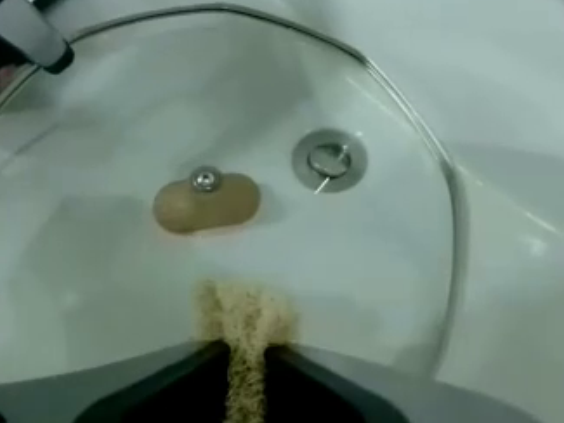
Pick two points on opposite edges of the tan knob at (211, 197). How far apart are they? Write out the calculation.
True size ≈ 7.6 cm
Edge pixels: (153, 206), (258, 191)
Apparent size = √((258 - 153)² + (206 - 191)²) = 106 px
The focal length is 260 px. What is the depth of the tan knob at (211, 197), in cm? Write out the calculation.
Distance = focal length × true size / apparent size = 260 × 7.6 / 106 = 18.6 cm
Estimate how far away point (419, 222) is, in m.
0.161
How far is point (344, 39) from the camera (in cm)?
18.8
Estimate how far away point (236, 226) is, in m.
0.189
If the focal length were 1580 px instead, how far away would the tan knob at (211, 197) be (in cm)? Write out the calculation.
Distance = focal length × true size / apparent size = 1580 × 7.6 / 106 = 113.3 cm
